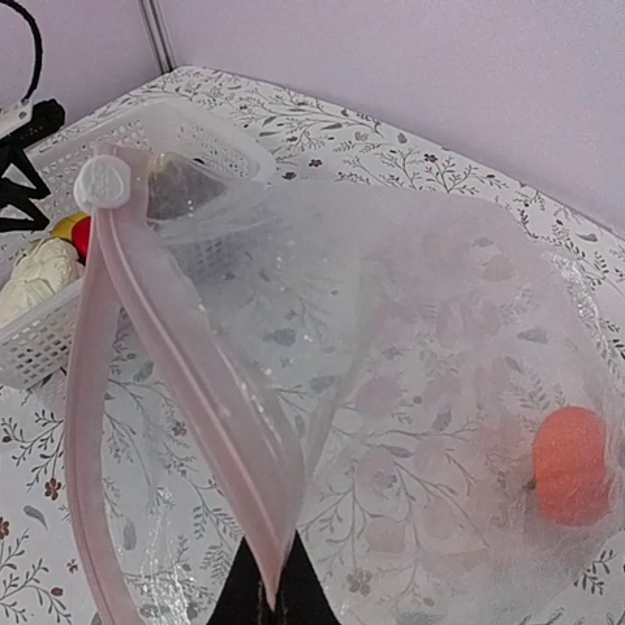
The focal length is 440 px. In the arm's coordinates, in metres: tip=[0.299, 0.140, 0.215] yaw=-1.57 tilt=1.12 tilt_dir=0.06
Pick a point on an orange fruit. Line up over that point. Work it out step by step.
Orange fruit: pixel (570, 442)
Going straight down, the gripper lands at: (313, 583)
Offset right in the image ≈ 0.182 m
Offset up in the image ≈ 0.061 m
Image right, in the arm's axes = (cos(yaw), sin(yaw)) = (cos(-1.57), sin(-1.57)) = (0.001, -1.000)
Image up, in the arm's axes = (-sin(yaw), cos(yaw)) = (1.000, 0.001)
Move = offset right × image right + offset up × image up = 0.182 × (0.001, -1.000) + 0.061 × (1.000, 0.001) = (0.061, -0.182) m
New position = tip + move = (0.299, 0.140) + (0.061, -0.182) = (0.360, -0.042) m
Length of the move = √(0.061² + (-0.182)²) = 0.192 m
Lined up already (within 0.02 m)? 0.192 ≥ 0.02, so no
